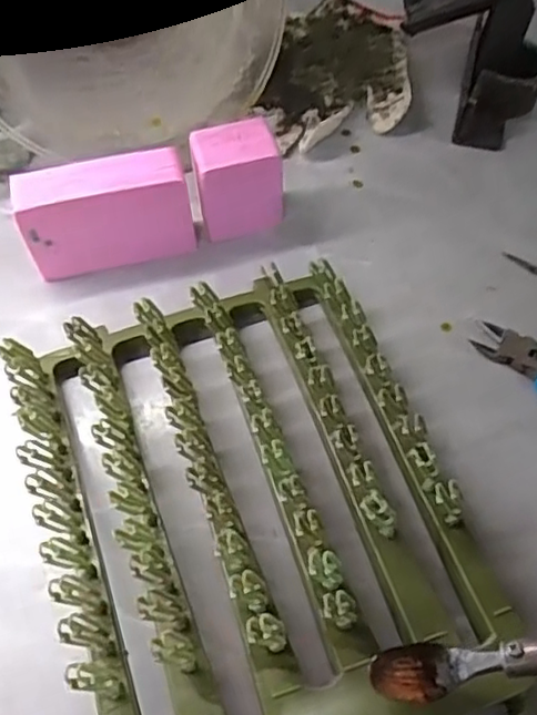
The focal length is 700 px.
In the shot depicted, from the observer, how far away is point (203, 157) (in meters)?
0.46

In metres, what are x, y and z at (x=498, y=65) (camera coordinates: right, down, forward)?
(0.178, -0.224, 0.554)

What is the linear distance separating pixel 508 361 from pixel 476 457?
69 mm

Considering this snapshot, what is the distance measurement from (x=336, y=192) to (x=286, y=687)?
0.36m

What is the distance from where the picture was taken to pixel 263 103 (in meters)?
0.59

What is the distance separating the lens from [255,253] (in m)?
0.51

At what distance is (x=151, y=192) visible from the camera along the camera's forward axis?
45.2 cm

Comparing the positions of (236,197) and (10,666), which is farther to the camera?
(236,197)

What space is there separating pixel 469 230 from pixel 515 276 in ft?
0.18

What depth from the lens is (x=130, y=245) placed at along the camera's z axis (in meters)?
0.48

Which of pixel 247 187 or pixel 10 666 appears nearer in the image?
pixel 10 666

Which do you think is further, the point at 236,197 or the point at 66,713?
the point at 236,197

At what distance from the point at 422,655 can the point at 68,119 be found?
0.46m

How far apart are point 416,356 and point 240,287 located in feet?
0.44

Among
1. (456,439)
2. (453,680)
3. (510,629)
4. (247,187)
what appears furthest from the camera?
(247,187)

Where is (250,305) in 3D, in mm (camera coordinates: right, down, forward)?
(-12, -34, 467)

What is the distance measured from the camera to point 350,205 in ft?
1.74

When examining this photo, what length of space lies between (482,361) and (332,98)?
0.871 feet

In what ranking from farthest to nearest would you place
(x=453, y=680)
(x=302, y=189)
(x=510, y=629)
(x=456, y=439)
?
(x=302, y=189), (x=456, y=439), (x=510, y=629), (x=453, y=680)

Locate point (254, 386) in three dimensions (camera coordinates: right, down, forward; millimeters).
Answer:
(-7, 16, 372)

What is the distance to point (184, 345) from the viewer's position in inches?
18.31

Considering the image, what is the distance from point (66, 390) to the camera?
437 millimetres

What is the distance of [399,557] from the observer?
0.35 meters
